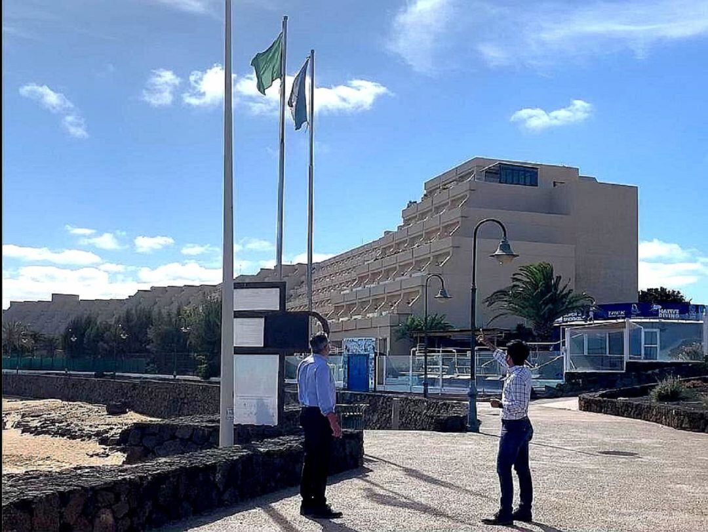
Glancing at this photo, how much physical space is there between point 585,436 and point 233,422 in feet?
26.8

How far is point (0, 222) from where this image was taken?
3.62 meters

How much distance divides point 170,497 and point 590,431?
43.8ft

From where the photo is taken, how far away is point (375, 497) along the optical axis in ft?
31.6

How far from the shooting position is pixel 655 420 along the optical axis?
22406 millimetres

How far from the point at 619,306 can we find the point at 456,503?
44496 mm

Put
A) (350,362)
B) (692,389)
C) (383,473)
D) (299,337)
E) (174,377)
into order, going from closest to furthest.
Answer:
(383,473) < (299,337) < (692,389) < (350,362) < (174,377)

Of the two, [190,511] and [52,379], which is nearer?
[190,511]

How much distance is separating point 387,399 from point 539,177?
172 ft

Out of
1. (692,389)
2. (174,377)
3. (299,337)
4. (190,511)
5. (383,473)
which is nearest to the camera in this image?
(190,511)

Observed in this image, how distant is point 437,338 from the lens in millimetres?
63750

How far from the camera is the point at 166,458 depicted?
932 cm

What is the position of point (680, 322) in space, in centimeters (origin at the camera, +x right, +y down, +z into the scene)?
(1358, 234, 3681)

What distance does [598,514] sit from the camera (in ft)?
29.2

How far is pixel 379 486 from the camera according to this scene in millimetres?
10414

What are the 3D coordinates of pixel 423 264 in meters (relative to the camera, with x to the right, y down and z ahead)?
(5.94, -0.11, 76.06)

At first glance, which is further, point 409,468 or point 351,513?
point 409,468

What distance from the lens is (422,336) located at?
60.3 metres

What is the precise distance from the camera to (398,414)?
28922 mm

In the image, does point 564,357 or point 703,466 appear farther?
point 564,357

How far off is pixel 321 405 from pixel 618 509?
134 inches

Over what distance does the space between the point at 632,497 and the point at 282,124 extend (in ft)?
47.2

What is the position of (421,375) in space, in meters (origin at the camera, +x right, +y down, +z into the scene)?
(3.08, 4.97, 40.19)
